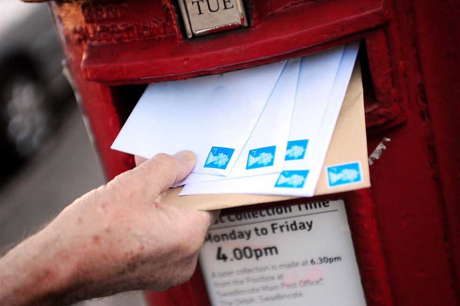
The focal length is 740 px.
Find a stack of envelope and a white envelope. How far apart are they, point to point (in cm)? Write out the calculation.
Stack of envelope: at (250, 126), depth ≈ 56.0 cm
White envelope: at (297, 175), depth ≈ 52.2 cm
Gap in the image plane ≈ 4.8 cm
Depth gap = 56.0 - 52.2 = 3.8 cm
Straight-line distance = sqrt(gap in the image plane^2 + depth gap^2) = sqrt(4.8^2 + 3.8^2) = 6.1 cm
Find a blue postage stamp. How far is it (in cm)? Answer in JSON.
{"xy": [292, 179], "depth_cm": 52.2}
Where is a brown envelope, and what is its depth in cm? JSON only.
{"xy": [336, 155], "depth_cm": 52.4}
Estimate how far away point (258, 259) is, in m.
0.65
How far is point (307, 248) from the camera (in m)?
0.63
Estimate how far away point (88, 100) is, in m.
0.62
